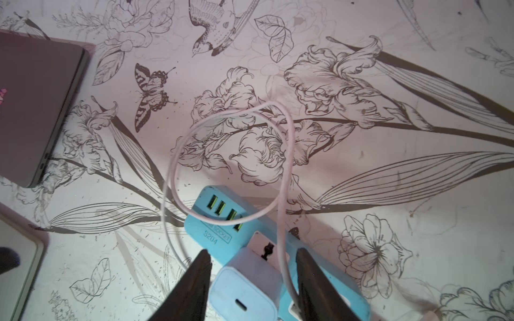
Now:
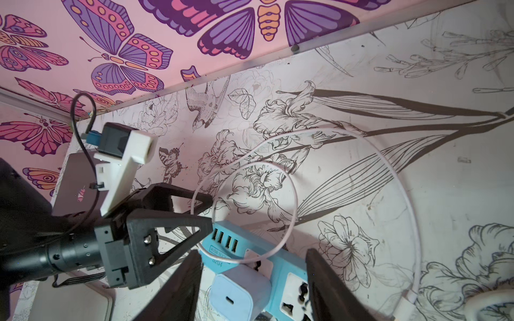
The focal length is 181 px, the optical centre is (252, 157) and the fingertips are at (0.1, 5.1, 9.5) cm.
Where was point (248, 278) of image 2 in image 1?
[262, 274]
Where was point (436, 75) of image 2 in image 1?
out of view
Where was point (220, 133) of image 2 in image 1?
[234, 70]
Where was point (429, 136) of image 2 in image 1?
[506, 153]
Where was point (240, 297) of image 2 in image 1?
[257, 304]
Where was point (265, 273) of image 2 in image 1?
[276, 265]
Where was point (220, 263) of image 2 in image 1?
[214, 239]
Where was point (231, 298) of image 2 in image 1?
[243, 303]
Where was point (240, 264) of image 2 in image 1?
[244, 247]
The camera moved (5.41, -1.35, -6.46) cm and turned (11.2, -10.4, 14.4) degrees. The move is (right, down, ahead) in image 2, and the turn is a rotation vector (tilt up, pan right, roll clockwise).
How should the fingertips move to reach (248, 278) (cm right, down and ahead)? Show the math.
Same point in image 1: (262, 274)
Lens distortion: small
Without the rotation = (262, 274) rotated by (-11.2, 10.4, -14.4) degrees = (341, 327)
Disparity in x = 341 - 248 = 93 px
Pixels from centre = 341 - 252 = 89 px
Depth = (focal length * move right - pixels from centre * move ahead) / disparity = (181 * 5.41 - 89 * (-6.46)) / 93 = (979.21 - (-574.94)) / 93 = 1554.15 / 93 = 16.7 cm
Right of the camera ~ -0.4 cm
Down from the camera ~ 10.4 cm
From the fingertips = (right, down, depth) - fingertips = (-0.4, 10.4, 16.7) - (0.1, 5.1, 9.5) = (-0.5, 5.3, 7.2) cm
If I closed now, would that point be between the fingertips? no
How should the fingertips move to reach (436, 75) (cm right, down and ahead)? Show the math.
Same point in image 1: out of view, so can't triangulate
Estimated depth ~ 18.5 cm
Right of the camera ~ 18.9 cm
Down from the camera ~ -7.9 cm
From the fingertips = (right, down, depth) - fingertips = (18.9, -7.9, 18.5) - (0.1, 5.1, 9.5) = (18.8, -13.0, 9.0) cm
If I closed now, would that point be between the fingertips? no
